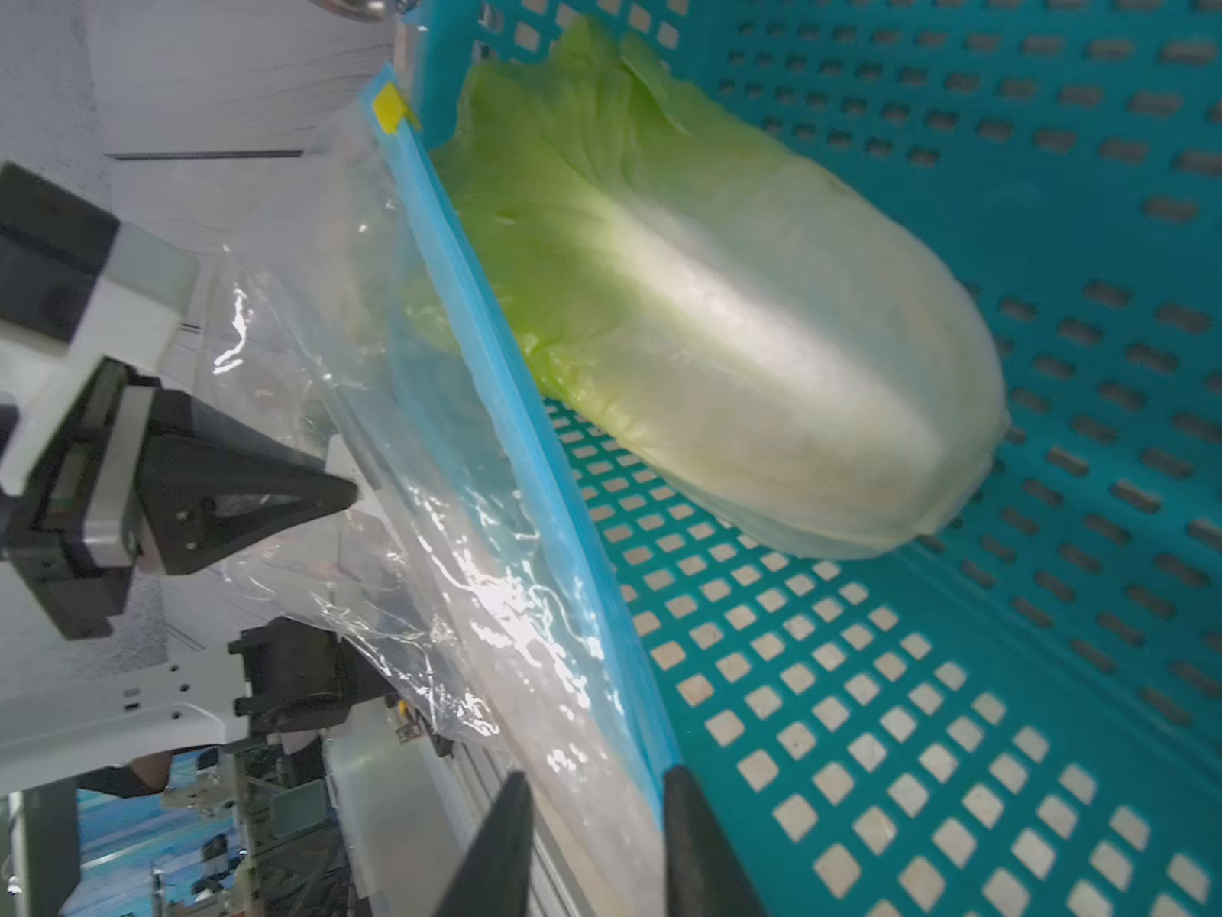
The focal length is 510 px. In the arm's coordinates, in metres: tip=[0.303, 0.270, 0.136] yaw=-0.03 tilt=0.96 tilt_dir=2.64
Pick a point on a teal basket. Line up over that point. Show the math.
Teal basket: at (1069, 675)
Going straight down, the gripper lands at: (816, 667)
Gap right in the picture ~ 0.045 m
Gap up in the picture ~ 0.001 m
Picture right, in the arm's axes = (cos(yaw), sin(yaw)) = (cos(-0.03), sin(-0.03)) = (1.000, -0.030)
Picture up, in the arm's axes = (-sin(yaw), cos(yaw)) = (0.030, 1.000)
Move = gap right * picture right + gap up * picture up = 0.045 * (1.000, -0.030) + 0.001 * (0.030, 1.000) = (0.045, 0.000) m
New position = tip + move = (0.303, 0.270) + (0.045, 0.000) = (0.348, 0.270) m
Length of the move = sqrt(0.045**2 + 0.000**2) = 0.045 m
Lined up to begin with (within 0.02 m)? 0.045 >= 0.02, so no
